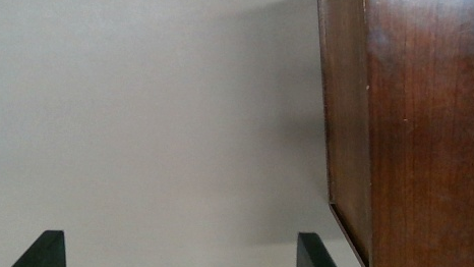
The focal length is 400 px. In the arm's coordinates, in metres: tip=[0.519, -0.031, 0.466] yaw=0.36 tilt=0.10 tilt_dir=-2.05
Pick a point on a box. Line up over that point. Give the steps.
Box: pixel (435, 120)
Going straight down, the gripper lands at: (220, 97)
Error right in the image ≈ 0.230 m
Error up in the image ≈ 0.002 m
Image right, in the arm's axes = (cos(yaw), sin(yaw)) = (cos(0.36), sin(0.36)) = (0.936, 0.352)
Image up, in the arm's axes = (-sin(yaw), cos(yaw)) = (-0.352, 0.936)
Move = error right × image right + error up × image up = 0.230 × (0.936, 0.352) + 0.002 × (-0.352, 0.936) = (0.215, 0.083) m
Goal = tip + move = (0.519, -0.031) + (0.215, 0.083) = (0.734, 0.052) m
Distance to move = √(0.215² + 0.083²) = 0.230 m
Already lined up (within 0.02 m)? 0.230 ≥ 0.02, so no
